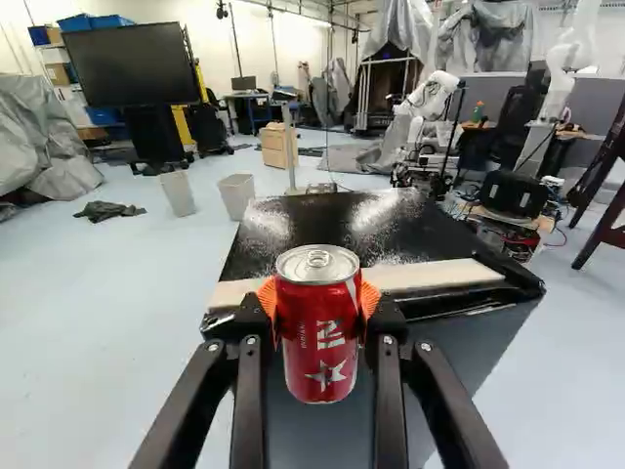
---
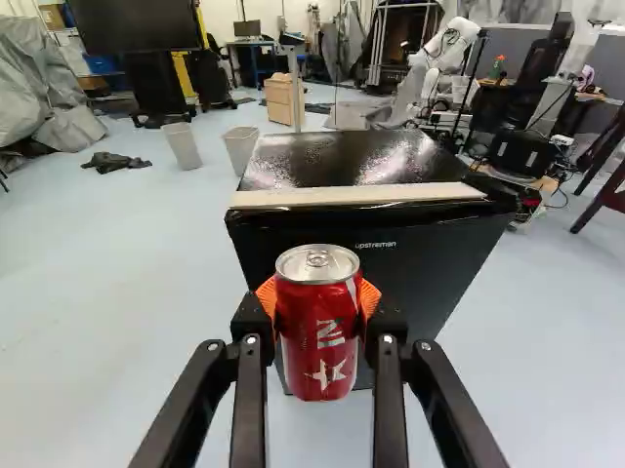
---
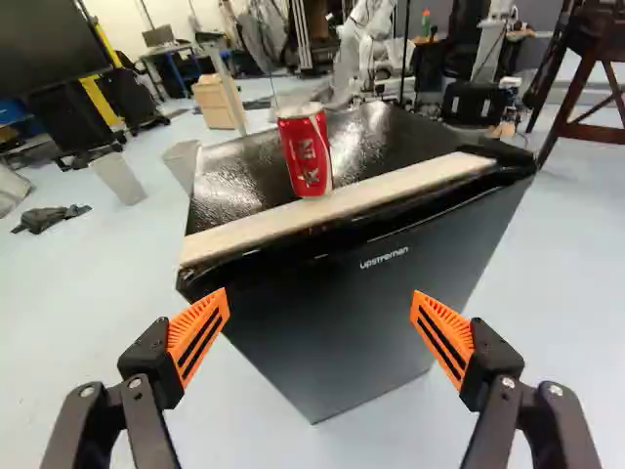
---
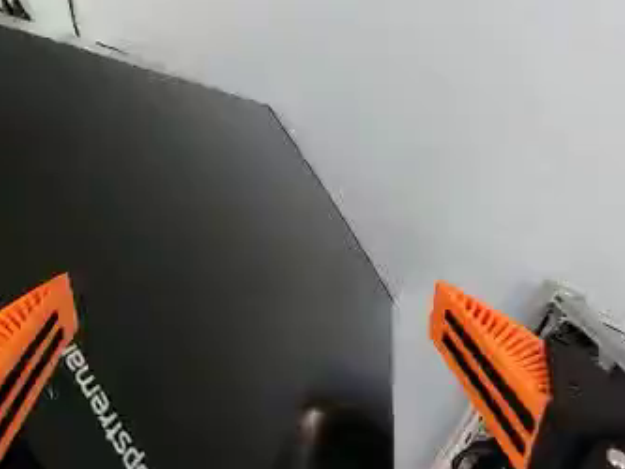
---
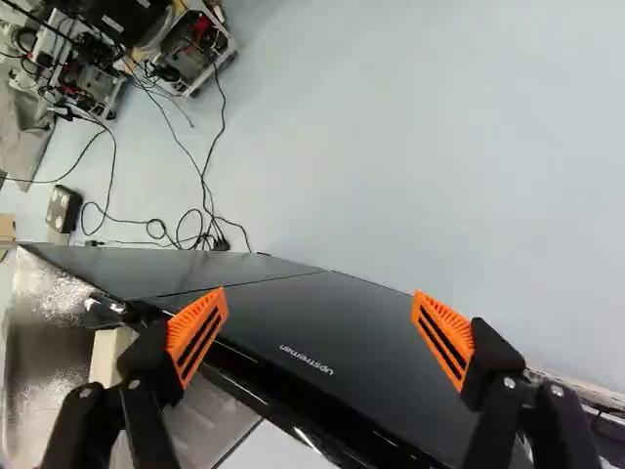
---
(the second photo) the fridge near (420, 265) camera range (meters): 0.43
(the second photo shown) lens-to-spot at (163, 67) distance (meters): 3.21
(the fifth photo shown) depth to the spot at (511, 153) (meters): 0.80
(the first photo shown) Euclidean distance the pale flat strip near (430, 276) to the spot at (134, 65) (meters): 4.21
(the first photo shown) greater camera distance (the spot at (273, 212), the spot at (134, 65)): spot at (134, 65)
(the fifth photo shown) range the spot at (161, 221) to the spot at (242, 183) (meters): 0.68
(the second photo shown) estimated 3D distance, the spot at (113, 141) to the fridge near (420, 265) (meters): 4.36
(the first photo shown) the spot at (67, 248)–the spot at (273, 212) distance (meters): 2.50
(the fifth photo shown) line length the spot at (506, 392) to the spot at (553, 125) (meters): 1.07
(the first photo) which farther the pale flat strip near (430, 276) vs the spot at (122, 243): spot at (122, 243)
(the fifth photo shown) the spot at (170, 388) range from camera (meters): 0.11
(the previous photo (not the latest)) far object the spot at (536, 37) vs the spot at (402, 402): spot at (402, 402)
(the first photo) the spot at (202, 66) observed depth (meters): 5.48
